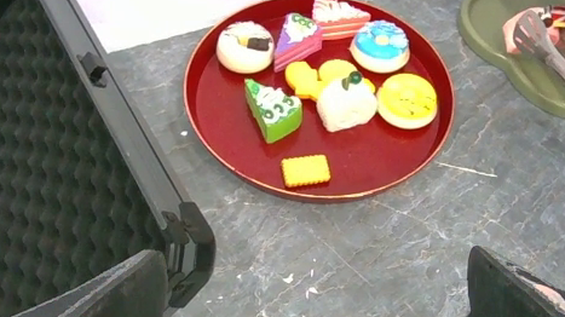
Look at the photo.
After going 9.7 inches forward, am I still short of the cake slice seen at (276, 109)?
A) Yes B) No
=> A
hmm, the cake slice seen at (276, 109)... left of my hand or right?
A) right B) left
=> B
Robot, is the red tray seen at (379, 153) under 42 inches from your finger tips?
A) Yes B) No
=> A
